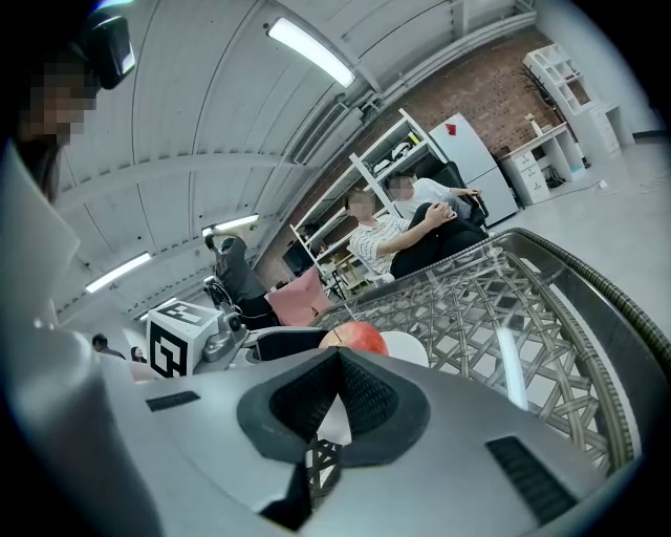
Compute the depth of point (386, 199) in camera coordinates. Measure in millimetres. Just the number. 2132
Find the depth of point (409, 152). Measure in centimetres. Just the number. 172.0
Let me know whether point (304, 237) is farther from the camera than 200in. no
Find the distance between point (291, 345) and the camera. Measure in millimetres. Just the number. 204
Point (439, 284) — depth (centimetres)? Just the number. 27.6
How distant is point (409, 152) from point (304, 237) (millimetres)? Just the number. 2519
